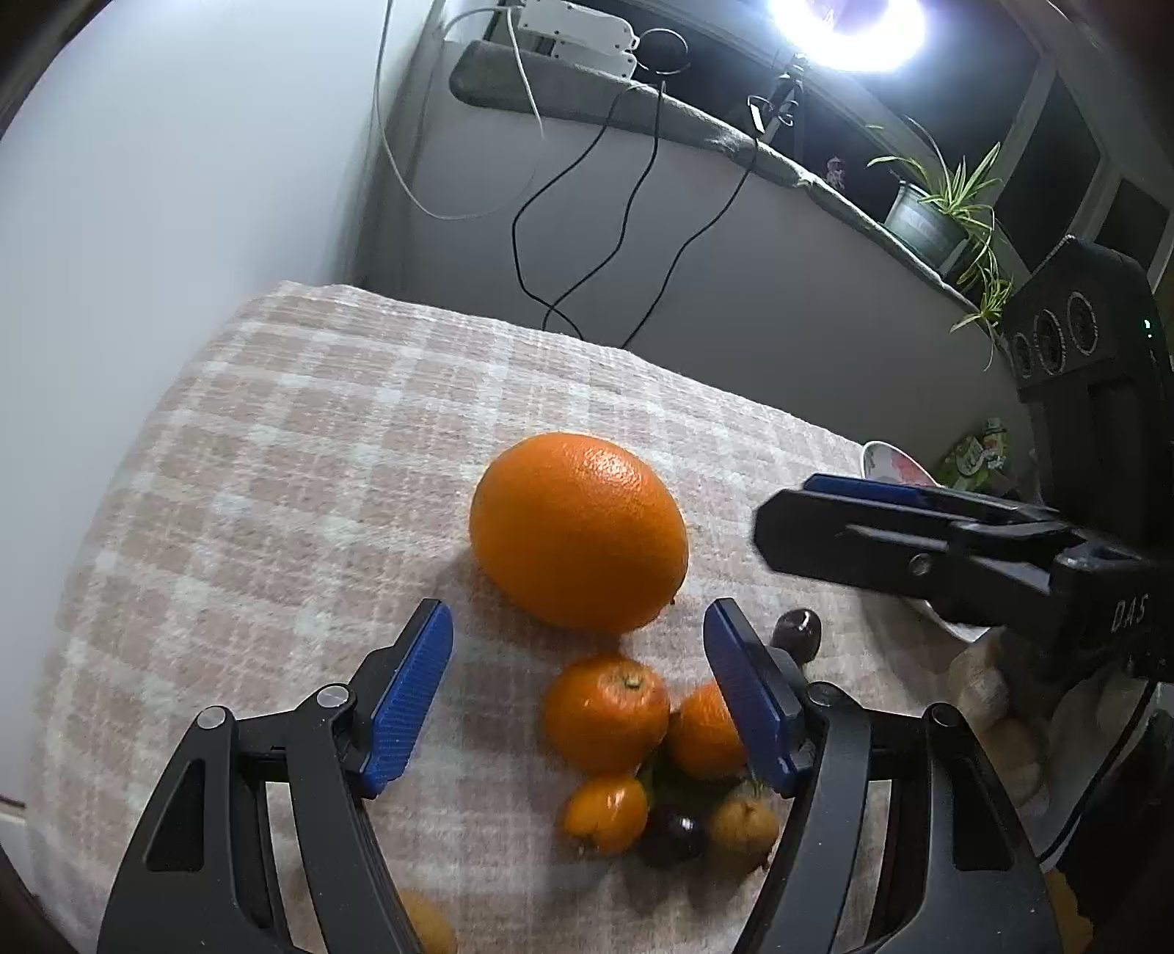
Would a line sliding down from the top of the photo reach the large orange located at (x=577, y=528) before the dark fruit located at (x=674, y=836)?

Yes.

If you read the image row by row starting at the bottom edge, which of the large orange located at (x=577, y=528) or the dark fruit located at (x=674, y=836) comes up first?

The dark fruit.

